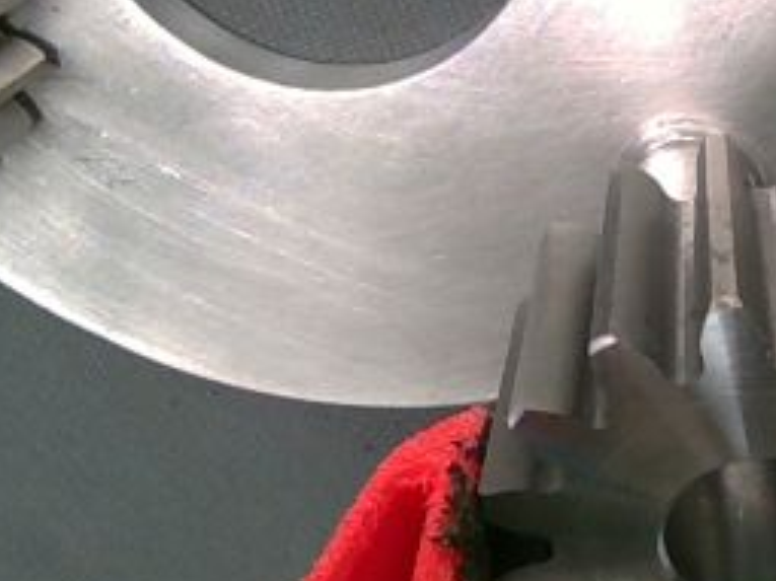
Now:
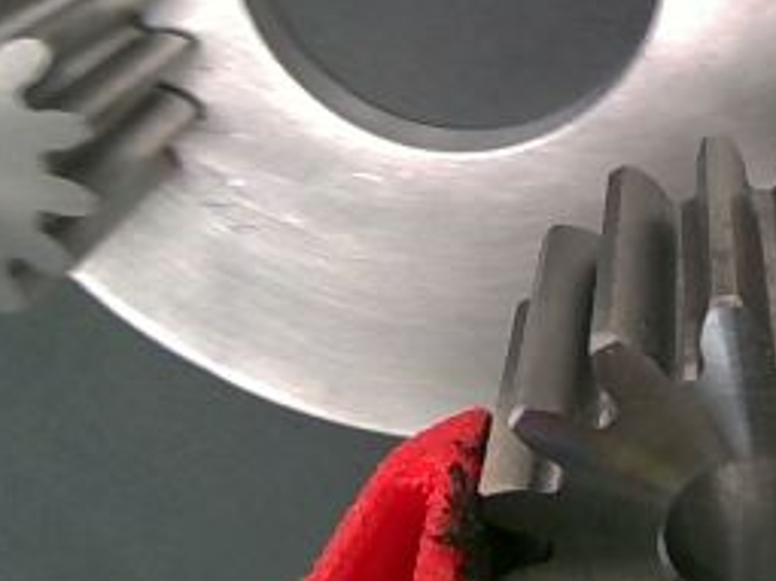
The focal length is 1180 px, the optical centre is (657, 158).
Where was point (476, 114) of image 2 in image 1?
[357, 45]
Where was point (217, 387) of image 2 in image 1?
[119, 355]
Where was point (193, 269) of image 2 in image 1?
[73, 230]
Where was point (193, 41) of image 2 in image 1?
out of view
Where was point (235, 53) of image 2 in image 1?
out of view
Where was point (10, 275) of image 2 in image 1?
out of view
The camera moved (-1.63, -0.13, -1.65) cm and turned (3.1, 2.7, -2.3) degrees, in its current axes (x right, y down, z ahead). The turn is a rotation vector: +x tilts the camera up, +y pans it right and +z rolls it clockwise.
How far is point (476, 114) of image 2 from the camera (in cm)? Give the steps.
In image 1: (357, 45)
Lens distortion: small
Without the rotation = (357, 45) rotated by (-3.1, -2.7, 2.3) degrees = (302, 95)
Parallax in x = 302 − 476 = -174 px
Pixels from centre = 302 − 657 = -355 px
Depth = (focal length × move right − pixels from centre × move ahead) ÷ parallax = (1180 × (-1.63) − (-355) × (-1.65)) ÷ (-174) = (-1923.4 − 585.75) ÷ (-174) = -2509.15 ÷ (-174) = 14.4 cm
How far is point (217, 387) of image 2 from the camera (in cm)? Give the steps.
In image 1: (119, 355)
Lens distortion: small
Without the rotation = (119, 355) rotated by (-3.1, -2.7, 2.3) degrees = (35, 403)
Parallax in x = 35 − 217 = -182 px
Pixels from centre = 35 − 657 = -622 px
Depth = (focal length × move right − pixels from centre × move ahead) ÷ parallax = (1180 × (-1.63) − (-622) × (-1.65)) ÷ (-182) = (-1923.4 − 1026.3) ÷ (-182) = -2949.7 ÷ (-182) = 16.2 cm
